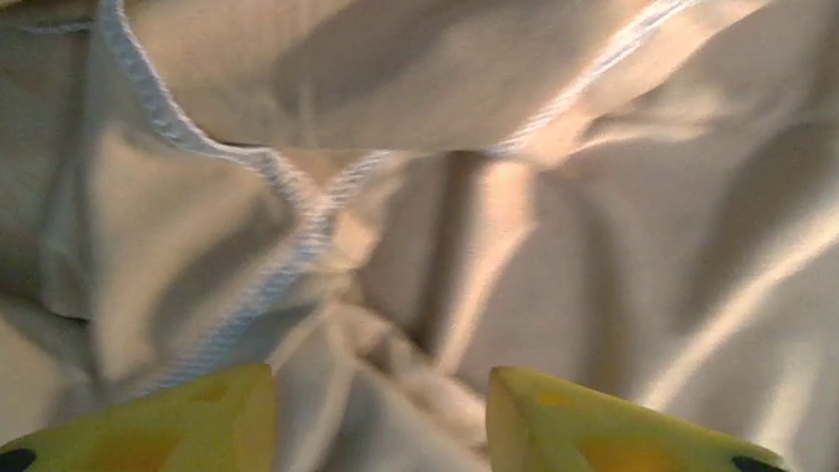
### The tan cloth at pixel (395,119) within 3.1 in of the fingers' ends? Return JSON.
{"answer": true}

